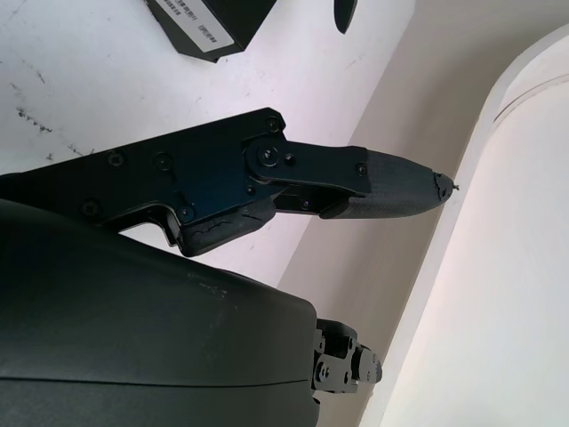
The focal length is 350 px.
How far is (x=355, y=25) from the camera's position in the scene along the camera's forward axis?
0.576m

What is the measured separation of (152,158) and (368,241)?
0.904 m

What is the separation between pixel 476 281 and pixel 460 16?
753 mm

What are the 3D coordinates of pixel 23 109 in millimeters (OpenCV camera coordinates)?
(-147, -57, 190)

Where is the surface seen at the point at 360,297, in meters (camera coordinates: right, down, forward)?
(0.173, 0.210, 0.885)

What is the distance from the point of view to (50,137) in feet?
0.686

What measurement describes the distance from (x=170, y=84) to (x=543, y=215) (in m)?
0.942

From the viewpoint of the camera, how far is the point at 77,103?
21.6 centimetres

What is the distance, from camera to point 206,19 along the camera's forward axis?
21.3 cm

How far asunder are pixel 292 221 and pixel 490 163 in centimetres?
64.7

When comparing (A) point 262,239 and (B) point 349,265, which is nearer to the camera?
(A) point 262,239

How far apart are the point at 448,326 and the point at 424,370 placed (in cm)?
12.0

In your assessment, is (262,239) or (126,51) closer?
(126,51)

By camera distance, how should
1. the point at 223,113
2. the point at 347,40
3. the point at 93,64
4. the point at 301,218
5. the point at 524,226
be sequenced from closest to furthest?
the point at 93,64 < the point at 223,113 < the point at 347,40 < the point at 301,218 < the point at 524,226

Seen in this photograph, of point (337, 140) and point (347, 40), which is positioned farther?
point (337, 140)

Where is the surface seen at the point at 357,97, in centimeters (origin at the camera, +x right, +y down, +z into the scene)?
(13.9, -24.7, 73.7)

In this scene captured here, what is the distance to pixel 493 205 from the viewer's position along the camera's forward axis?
92.4 centimetres

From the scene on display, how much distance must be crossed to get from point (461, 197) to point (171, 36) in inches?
28.66

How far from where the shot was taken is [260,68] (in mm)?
380

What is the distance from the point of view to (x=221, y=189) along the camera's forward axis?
0.085 m

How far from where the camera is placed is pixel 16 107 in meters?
0.187

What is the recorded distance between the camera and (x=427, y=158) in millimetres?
1068

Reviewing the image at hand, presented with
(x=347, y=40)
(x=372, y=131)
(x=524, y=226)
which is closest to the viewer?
(x=347, y=40)
